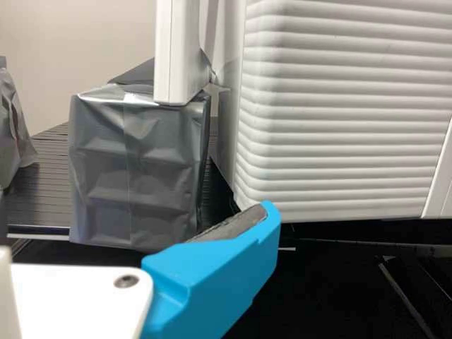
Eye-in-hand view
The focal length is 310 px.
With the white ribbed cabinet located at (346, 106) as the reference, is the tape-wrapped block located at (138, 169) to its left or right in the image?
left

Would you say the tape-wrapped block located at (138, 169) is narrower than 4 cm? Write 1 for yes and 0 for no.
0

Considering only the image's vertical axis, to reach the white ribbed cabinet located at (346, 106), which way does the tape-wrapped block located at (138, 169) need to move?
up

